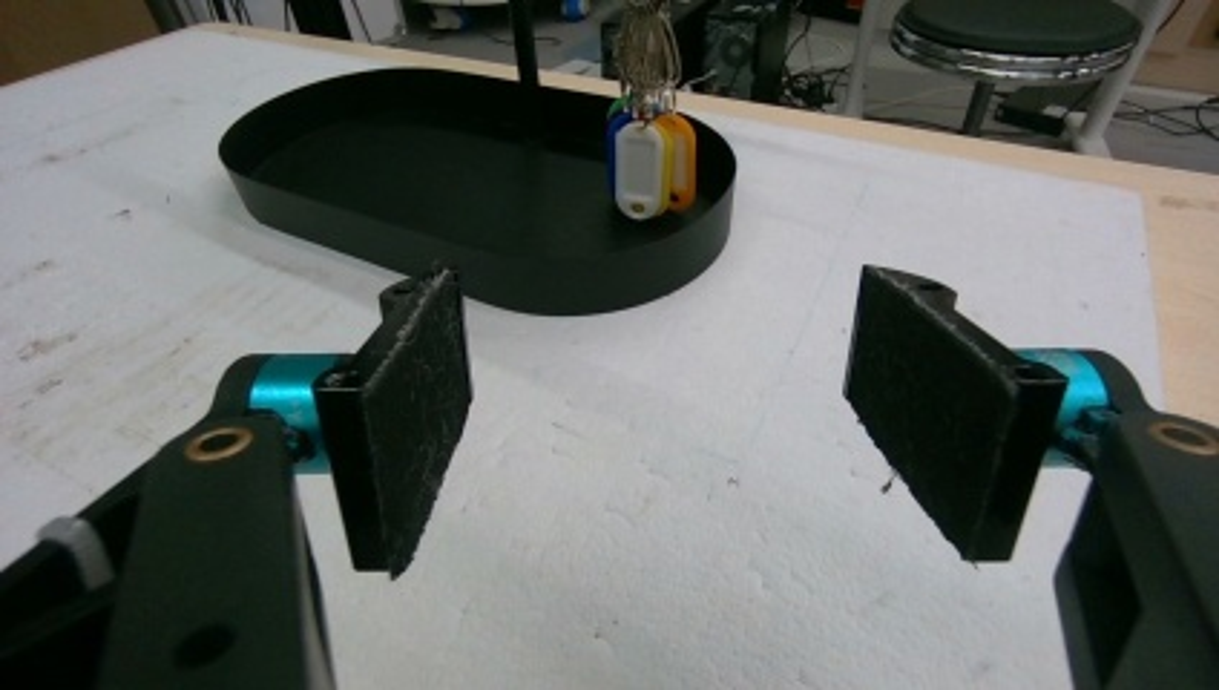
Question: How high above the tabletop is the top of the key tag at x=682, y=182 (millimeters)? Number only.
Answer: 54

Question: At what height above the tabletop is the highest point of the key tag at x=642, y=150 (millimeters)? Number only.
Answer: 52

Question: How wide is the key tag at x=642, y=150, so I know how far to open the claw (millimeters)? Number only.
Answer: 25

